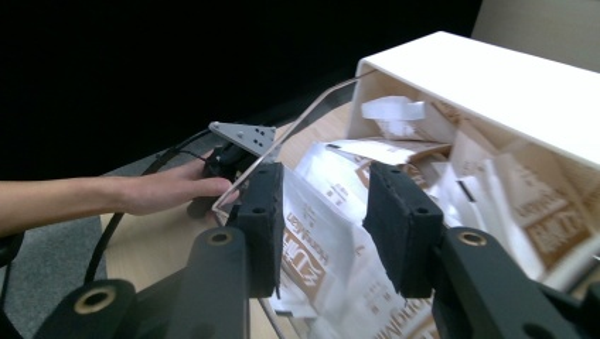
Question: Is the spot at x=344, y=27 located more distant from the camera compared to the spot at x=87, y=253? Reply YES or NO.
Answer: NO

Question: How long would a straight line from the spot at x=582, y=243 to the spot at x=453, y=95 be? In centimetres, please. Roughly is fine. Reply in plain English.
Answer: Approximately 8 cm.

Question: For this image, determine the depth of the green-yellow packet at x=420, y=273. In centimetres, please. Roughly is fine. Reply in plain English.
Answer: I don't see any green-yellow packet in this image.

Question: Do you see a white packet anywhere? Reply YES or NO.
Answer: YES

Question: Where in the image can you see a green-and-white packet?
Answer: The camera can't see the green-and-white packet from here.

